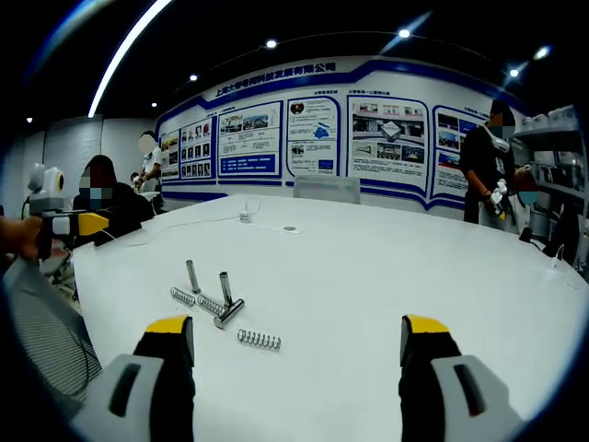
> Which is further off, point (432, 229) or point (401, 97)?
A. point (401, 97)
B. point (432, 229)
A
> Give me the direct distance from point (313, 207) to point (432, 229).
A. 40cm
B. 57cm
B
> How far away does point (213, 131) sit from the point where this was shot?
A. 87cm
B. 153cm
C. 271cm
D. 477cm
C
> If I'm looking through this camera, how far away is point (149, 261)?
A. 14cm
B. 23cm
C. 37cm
C
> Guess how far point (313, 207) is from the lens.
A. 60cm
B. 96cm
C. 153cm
B
